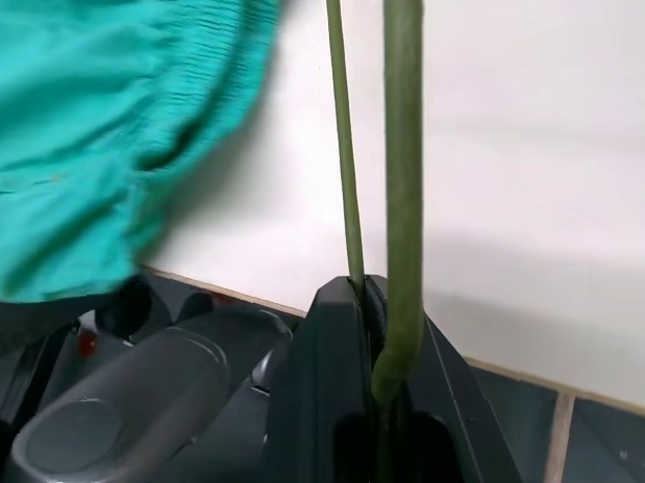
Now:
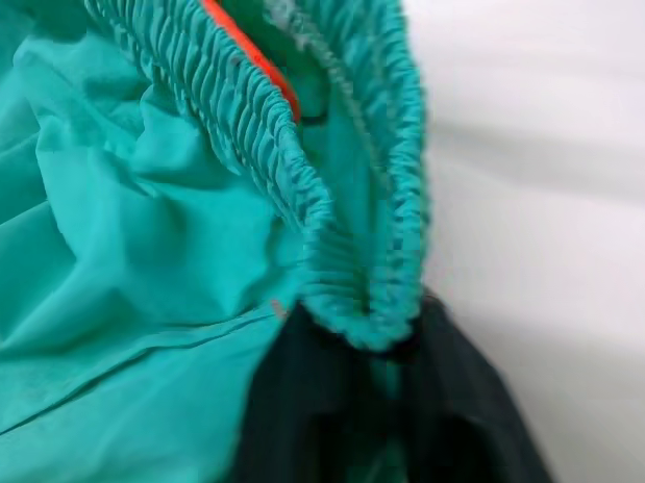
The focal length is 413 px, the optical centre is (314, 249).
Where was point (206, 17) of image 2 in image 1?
out of view
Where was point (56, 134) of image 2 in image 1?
out of view
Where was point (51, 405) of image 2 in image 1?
out of view
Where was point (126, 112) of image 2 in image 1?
out of view
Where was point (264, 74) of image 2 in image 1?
out of view
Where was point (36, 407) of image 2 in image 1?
out of view
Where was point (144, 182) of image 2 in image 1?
out of view
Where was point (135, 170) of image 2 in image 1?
out of view
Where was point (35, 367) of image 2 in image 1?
out of view
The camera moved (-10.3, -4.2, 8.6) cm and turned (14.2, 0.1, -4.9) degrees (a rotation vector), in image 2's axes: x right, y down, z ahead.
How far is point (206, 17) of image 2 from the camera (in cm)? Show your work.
In image 1: out of view, so can't triangulate
Estimated depth ≈ 9.6 cm
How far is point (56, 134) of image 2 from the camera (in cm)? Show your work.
In image 1: out of view, so can't triangulate
Estimated depth ≈ 14.1 cm
